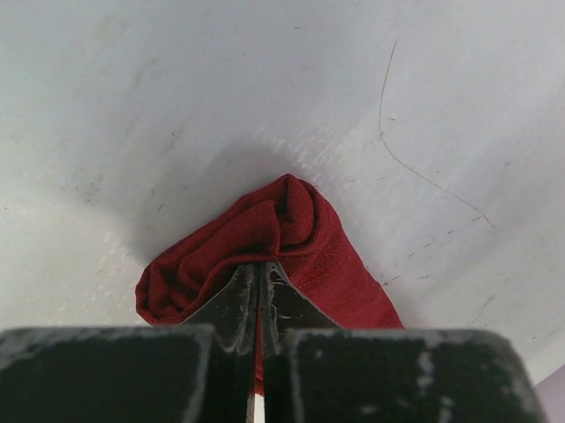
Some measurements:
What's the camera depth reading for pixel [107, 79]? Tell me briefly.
That's 9.4 cm.
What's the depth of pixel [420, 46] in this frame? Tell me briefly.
About 13.1 cm from the camera.
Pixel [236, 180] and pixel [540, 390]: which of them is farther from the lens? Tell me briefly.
That's pixel [540, 390].
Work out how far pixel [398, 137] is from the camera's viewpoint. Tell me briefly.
About 15.4 cm from the camera.
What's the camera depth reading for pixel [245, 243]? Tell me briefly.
13.6 cm, roughly.
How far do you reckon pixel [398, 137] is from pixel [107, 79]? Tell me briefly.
10.9 cm
